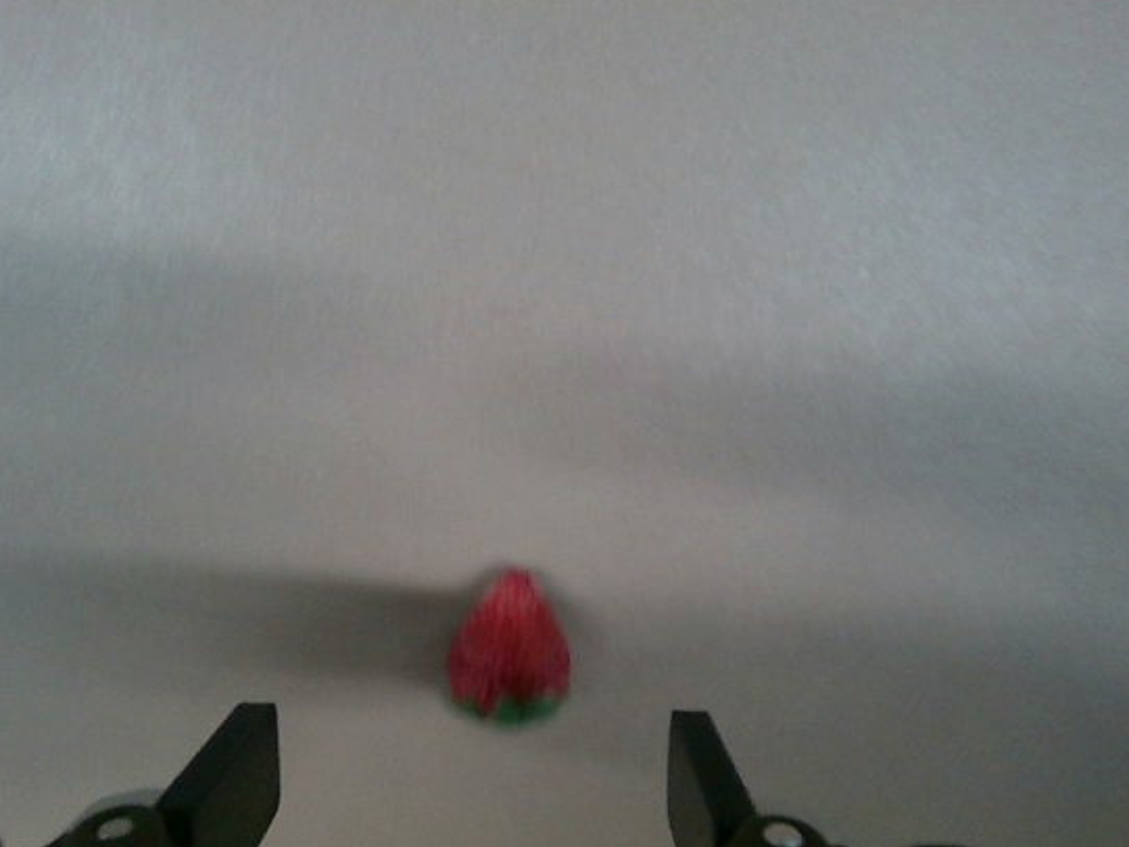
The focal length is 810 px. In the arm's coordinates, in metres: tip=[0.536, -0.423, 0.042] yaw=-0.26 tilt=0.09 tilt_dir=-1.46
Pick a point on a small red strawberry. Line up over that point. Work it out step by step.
Small red strawberry: at (510, 651)
Where the gripper would land: (478, 673)
Error right in the image: about 0.009 m
Error up in the image: about 0.005 m
Image right, in the arm's axes = (cos(yaw), sin(yaw)) = (cos(-0.26), sin(-0.26)) = (0.966, -0.257)
Image up, in the arm's axes = (-sin(yaw), cos(yaw)) = (0.257, 0.966)
Move = error right * image right + error up * image up = 0.009 * (0.966, -0.257) + 0.005 * (0.257, 0.966) = (0.010, 0.003) m
New position = tip + move = (0.536, -0.423) + (0.010, 0.003) = (0.546, -0.420) m
Distance to move = sqrt(0.010^2 + 0.003^2) = 0.010 m
Already lined up (within 0.02 m)? 0.010 < 0.02, so yes
